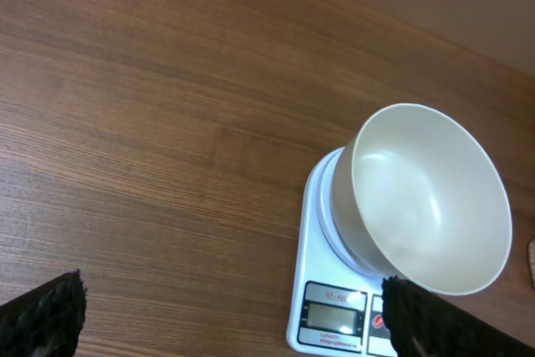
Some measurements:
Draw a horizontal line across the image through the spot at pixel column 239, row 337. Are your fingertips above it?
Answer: Yes.
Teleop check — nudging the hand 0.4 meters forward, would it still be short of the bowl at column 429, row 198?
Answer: No.
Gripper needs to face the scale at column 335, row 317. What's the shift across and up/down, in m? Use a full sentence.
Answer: The planar move that aligns the end effector with the scale at column 335, row 317 is 0.087 meters right and 0.174 meters down.
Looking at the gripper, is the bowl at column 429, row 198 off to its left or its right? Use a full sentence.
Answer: With respect to the fingers, the bowl at column 429, row 198 is located on the right.
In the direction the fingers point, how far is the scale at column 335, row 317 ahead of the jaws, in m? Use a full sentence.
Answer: Counting only the direction the gripper points, the scale at column 335, row 317 is ahead of the jaw tips by 0.139 meters.
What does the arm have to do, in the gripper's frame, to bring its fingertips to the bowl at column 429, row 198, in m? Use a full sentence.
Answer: It's 0.200 meters right, 0.096 meters down and 0.226 meters forward in the gripper's frame.
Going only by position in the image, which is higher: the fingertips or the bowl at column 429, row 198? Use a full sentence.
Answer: The bowl at column 429, row 198 is higher in the image.
